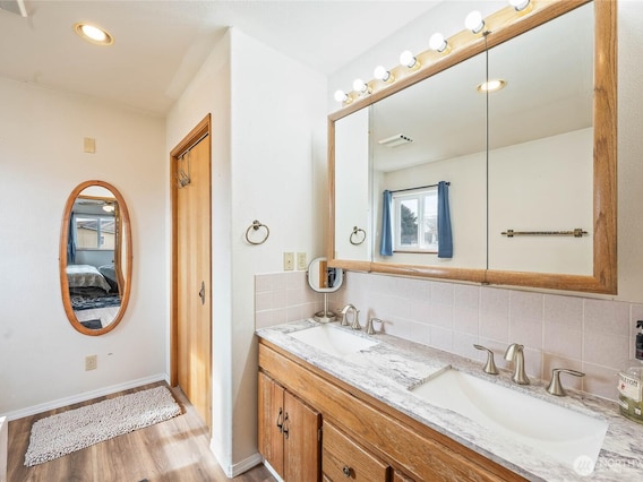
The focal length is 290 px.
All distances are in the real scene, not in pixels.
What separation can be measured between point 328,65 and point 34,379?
122 inches

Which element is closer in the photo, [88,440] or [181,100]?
[88,440]

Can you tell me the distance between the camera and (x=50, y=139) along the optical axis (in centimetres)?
217

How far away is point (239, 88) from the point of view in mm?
1600

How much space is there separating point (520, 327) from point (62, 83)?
323cm

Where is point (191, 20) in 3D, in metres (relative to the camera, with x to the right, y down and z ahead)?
(-0.69, -1.16, 1.51)

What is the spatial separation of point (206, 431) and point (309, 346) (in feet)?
4.05

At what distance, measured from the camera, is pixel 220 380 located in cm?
171

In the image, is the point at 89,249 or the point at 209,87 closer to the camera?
the point at 209,87

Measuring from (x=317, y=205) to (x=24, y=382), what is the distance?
8.25 ft

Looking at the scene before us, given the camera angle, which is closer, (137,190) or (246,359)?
(246,359)

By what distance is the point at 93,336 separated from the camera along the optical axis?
2.34 m

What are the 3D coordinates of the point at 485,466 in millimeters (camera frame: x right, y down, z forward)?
(414, 574, 748)

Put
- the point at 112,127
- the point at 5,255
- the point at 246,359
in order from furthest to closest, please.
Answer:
the point at 112,127 > the point at 5,255 > the point at 246,359

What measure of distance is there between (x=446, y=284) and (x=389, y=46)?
4.31ft

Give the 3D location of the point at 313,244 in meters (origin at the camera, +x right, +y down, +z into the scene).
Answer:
(-0.06, 0.03, 1.95)

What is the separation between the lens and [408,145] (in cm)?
148

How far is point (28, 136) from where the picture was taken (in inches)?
82.3

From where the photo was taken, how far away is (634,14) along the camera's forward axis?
3.04 feet

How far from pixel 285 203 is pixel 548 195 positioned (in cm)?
127

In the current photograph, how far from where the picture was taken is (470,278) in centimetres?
117

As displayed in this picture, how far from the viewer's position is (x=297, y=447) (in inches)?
52.9

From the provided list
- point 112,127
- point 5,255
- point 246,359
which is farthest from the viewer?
point 112,127
